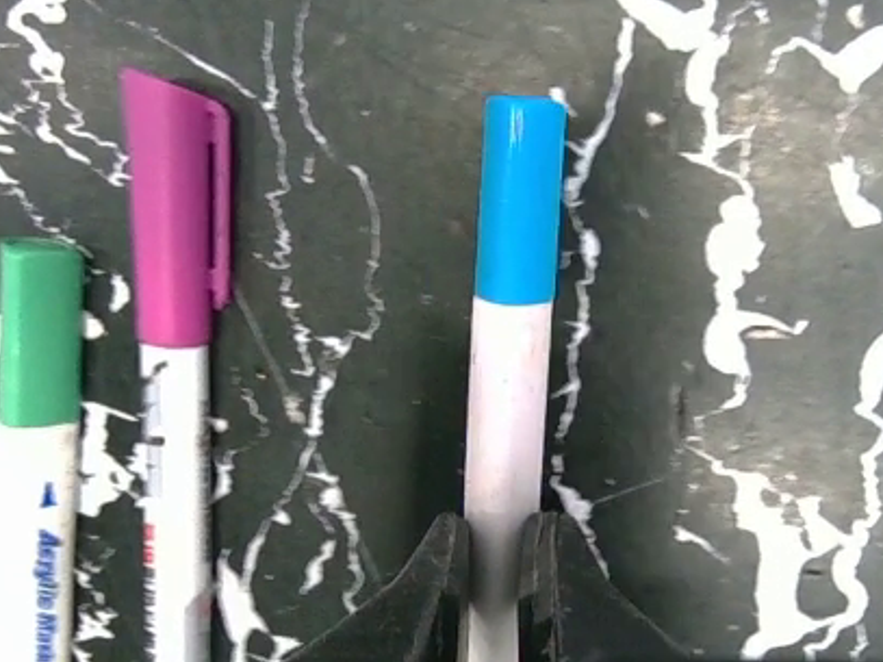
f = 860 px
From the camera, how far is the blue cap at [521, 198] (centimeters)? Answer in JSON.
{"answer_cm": 12.5}
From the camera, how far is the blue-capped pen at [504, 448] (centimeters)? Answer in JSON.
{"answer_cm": 13.7}
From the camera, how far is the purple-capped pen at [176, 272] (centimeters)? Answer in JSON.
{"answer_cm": 13.4}
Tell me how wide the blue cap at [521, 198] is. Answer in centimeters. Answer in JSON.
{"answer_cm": 1.2}
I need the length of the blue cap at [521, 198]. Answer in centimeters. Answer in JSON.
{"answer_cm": 3.0}
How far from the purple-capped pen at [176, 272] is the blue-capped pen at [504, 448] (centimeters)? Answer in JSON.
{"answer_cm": 5.8}
